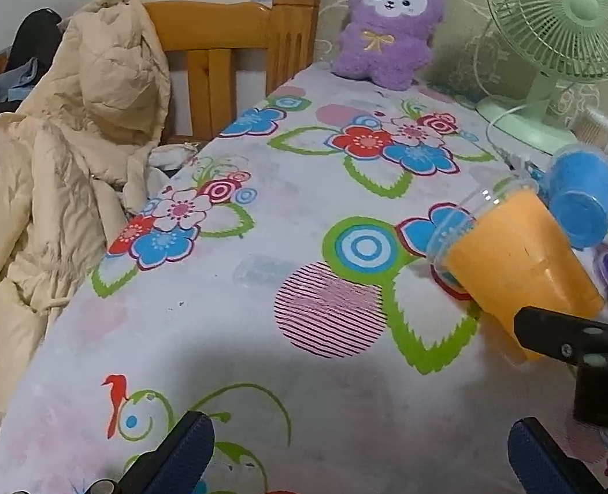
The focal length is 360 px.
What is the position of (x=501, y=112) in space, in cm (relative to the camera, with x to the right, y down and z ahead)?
(26.2, -20.1, 41.7)

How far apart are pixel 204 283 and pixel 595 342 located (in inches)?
7.11

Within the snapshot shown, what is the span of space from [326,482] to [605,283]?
0.257m

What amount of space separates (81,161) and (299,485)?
1.553 feet

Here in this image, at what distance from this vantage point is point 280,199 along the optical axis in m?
0.246

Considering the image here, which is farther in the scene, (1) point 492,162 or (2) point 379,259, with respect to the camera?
(1) point 492,162

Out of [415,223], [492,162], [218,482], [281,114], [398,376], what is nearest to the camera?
[218,482]

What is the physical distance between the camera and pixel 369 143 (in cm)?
32.3

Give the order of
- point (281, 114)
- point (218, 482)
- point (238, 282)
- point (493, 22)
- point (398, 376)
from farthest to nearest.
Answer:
point (493, 22), point (281, 114), point (238, 282), point (398, 376), point (218, 482)

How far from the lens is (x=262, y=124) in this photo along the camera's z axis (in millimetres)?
341

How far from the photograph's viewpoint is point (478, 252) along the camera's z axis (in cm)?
15.2

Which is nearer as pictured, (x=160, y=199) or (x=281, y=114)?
(x=160, y=199)

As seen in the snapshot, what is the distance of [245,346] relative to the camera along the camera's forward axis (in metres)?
0.160

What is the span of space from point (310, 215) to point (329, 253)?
1.46 inches

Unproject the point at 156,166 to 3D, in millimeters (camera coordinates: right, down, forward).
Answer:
(-259, -148, 579)

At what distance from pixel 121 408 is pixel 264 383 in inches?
2.70

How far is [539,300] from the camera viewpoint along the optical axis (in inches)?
5.28

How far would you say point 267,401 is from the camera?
0.140 metres

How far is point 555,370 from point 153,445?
20.6 cm

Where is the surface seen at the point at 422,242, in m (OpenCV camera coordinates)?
(0.076, -0.004, 0.220)

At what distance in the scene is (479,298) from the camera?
0.527 feet

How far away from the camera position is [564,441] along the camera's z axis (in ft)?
0.392
